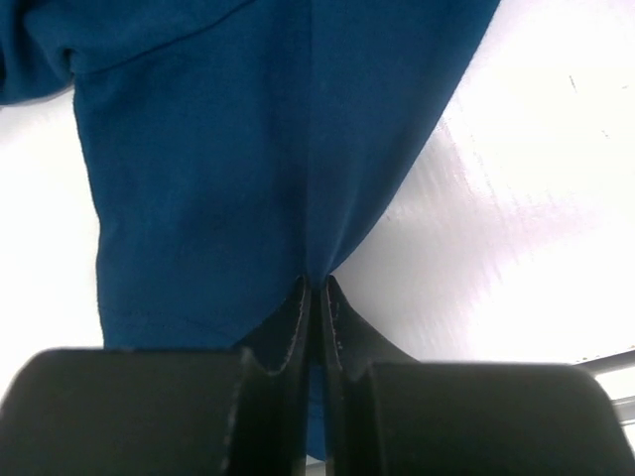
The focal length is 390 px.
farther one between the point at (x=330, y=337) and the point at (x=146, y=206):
point at (x=146, y=206)
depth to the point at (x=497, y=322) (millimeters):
139
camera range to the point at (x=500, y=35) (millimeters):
125
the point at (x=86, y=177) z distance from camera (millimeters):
177
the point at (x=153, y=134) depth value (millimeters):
152
